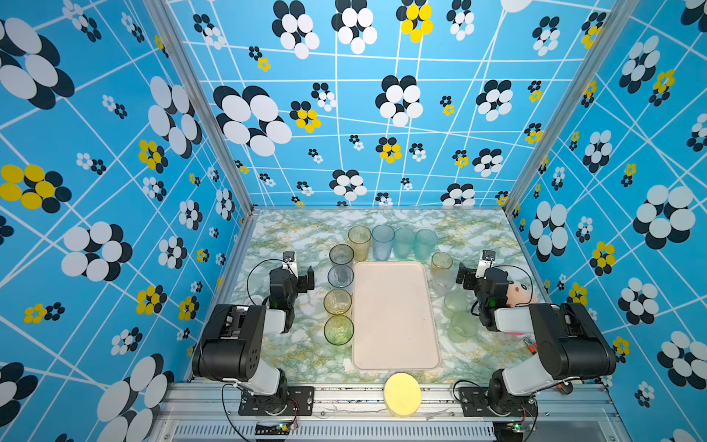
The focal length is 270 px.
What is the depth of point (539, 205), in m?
1.06
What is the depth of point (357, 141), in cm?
102.8
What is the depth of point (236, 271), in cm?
104.8
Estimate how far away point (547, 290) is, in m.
1.01
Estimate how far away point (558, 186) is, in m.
0.96
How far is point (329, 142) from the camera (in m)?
1.03
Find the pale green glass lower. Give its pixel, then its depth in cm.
(463, 325), 88.8 cm
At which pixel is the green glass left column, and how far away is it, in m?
(339, 330), 0.844 m
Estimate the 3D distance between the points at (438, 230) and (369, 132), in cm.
48.9
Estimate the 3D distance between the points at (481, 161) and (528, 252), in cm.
42.9
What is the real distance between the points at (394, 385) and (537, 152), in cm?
95.8
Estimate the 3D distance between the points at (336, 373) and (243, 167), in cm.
85.4
